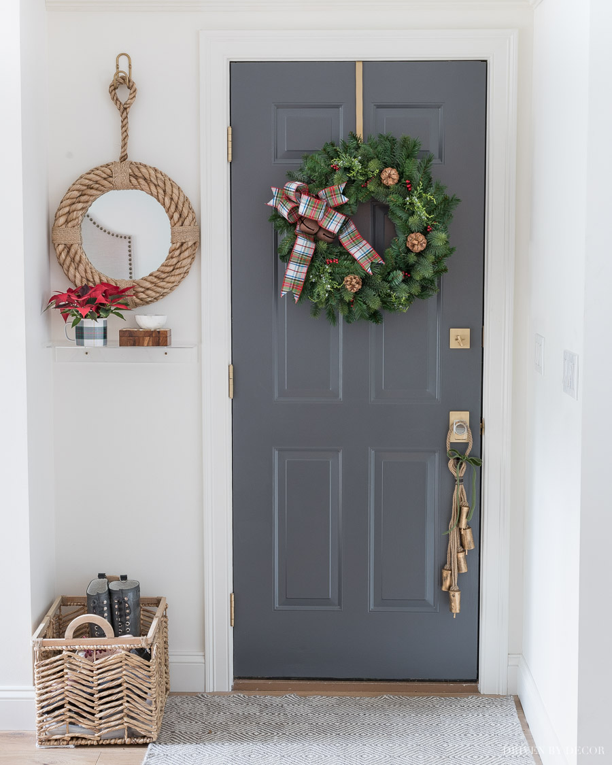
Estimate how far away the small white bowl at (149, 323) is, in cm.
227.9
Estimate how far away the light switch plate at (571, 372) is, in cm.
183.9
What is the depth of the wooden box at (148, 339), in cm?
228.1
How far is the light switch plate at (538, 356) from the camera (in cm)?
220.5
